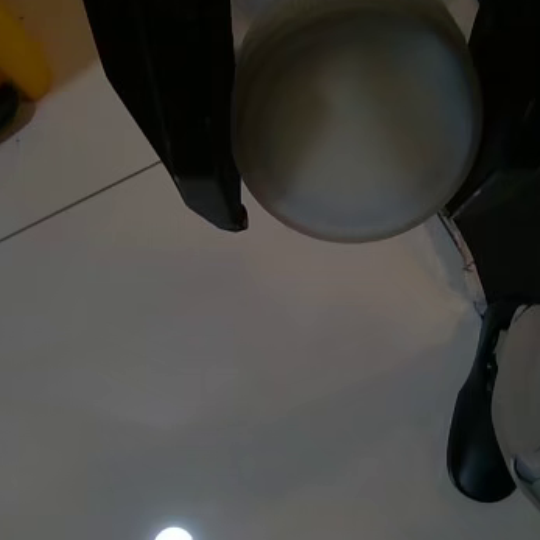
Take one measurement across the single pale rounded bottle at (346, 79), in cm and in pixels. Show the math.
Physical size ≈ 3.2 cm
Opposite edges: (236, 81), (477, 77)
Size in the image = √((477 - 236)² + (81 - 77)²) = 241 px
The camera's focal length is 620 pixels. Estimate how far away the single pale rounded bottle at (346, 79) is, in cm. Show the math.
Distance from the camera = focal length · physical size / size in the image = 620 · 3.2 / 241 = 8.2 cm
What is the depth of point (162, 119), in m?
0.074
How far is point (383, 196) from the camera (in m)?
0.090
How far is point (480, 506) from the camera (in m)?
0.550
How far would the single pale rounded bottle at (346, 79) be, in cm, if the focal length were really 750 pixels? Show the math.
Distance from the camera = focal length · physical size / size in the image = 750 · 3.2 / 241 = 10.0 cm
